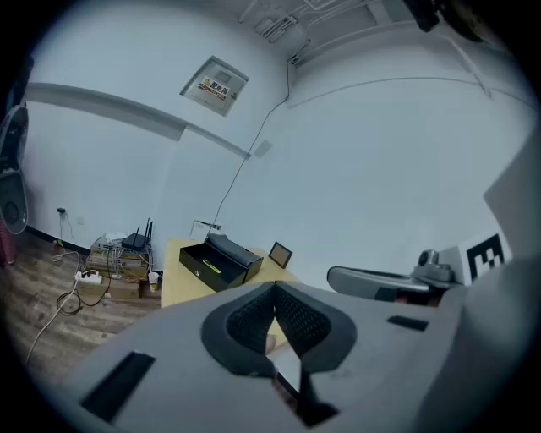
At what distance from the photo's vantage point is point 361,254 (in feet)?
1.53

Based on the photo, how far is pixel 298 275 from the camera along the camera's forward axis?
66.0 centimetres

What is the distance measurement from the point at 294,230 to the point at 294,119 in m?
1.01

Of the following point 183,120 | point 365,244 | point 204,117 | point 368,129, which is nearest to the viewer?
point 365,244

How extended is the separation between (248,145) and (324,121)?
0.72 m

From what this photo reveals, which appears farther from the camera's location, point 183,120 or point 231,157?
point 231,157

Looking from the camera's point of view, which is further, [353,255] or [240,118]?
[240,118]

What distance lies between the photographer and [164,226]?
3.118 ft

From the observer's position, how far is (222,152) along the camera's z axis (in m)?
1.09

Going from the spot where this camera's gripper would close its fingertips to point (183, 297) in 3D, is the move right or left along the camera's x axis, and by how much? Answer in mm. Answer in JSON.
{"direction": "left", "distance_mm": 258}

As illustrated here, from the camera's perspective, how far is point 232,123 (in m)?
1.01

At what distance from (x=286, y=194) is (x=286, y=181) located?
0.11m

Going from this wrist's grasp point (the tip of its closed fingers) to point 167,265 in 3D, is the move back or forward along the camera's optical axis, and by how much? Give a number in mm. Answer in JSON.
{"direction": "forward", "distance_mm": 254}

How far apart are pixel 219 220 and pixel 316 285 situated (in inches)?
41.91

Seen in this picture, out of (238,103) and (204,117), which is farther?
(238,103)

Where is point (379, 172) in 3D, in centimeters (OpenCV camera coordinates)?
(49.8, -20.5, 47.1)

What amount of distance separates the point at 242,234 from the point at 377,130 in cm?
122.6

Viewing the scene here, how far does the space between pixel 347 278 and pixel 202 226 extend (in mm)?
1255

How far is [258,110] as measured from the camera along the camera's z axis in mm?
1092

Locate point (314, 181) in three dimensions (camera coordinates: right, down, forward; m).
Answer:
(0.259, -0.208, 0.724)

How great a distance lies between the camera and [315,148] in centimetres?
76.6

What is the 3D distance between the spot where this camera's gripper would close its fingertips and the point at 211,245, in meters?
0.48

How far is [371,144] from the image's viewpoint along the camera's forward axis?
1.664ft

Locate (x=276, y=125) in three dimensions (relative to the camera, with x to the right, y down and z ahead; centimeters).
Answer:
(5.5, -93.0, 114.5)

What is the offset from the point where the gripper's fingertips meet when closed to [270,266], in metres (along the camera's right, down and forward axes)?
(-0.016, 0.231, 0.577)

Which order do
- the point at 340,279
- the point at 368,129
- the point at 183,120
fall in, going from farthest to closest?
the point at 183,120 → the point at 368,129 → the point at 340,279

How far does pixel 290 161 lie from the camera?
91.1 centimetres
